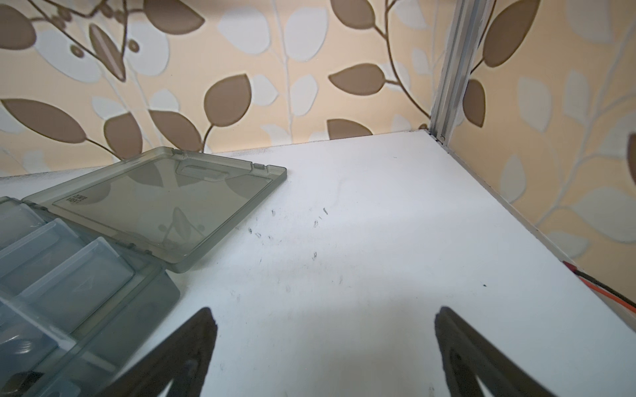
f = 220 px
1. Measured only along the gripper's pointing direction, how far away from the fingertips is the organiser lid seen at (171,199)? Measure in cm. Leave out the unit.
23.2
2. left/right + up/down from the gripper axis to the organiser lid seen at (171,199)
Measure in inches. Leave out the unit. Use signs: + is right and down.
(-8.9, 2.7)
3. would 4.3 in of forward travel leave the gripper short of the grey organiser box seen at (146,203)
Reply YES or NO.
YES
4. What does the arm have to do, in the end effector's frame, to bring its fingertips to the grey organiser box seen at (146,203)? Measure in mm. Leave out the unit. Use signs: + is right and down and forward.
(-258, 71, 224)
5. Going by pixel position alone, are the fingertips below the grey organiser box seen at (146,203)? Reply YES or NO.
YES
